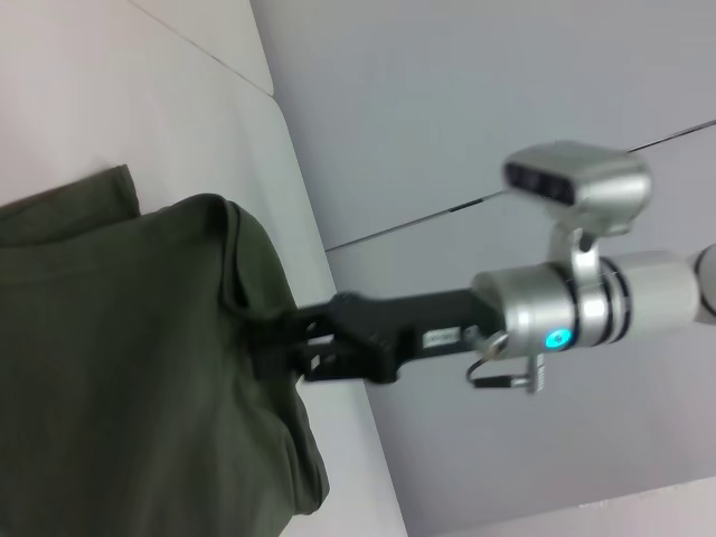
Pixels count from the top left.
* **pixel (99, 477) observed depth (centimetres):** 29.8
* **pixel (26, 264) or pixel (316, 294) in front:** pixel (26, 264)
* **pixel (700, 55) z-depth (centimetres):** 73.7
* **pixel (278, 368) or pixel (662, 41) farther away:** pixel (662, 41)
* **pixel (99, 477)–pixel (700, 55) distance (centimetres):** 72.9
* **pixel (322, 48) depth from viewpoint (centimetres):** 85.4
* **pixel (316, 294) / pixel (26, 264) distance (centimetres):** 44.4
